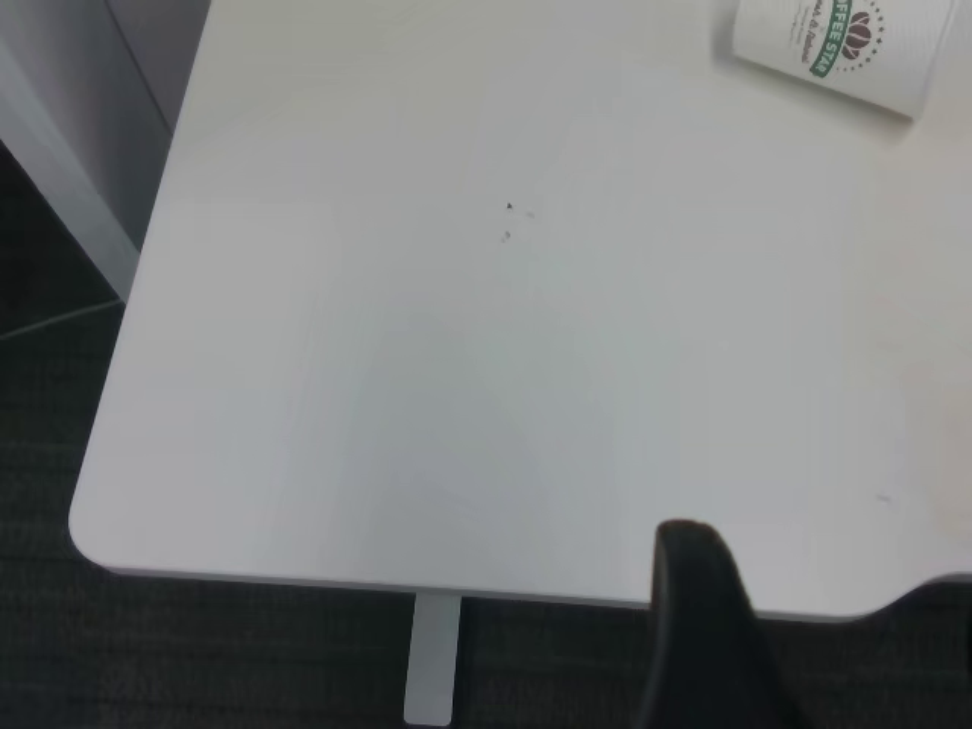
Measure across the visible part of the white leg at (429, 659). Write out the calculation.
Real size ~ 5.7 cm
Edge pixels: (409, 658), (455, 662)
Size in the image = sqrt((455 - 409)**2 + (662 - 658)**2) = 46 px
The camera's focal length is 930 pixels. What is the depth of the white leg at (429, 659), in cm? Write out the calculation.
Distance from the camera = focal length * real size / size in the image = 930 * 5.7 / 46 = 115.2 cm
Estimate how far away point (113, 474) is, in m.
0.494
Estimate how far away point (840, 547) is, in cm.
46.2
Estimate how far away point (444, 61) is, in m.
0.612
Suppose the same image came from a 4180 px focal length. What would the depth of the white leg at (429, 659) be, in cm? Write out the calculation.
Distance from the camera = focal length * real size / size in the image = 4180 * 5.7 / 46 = 518.0 cm
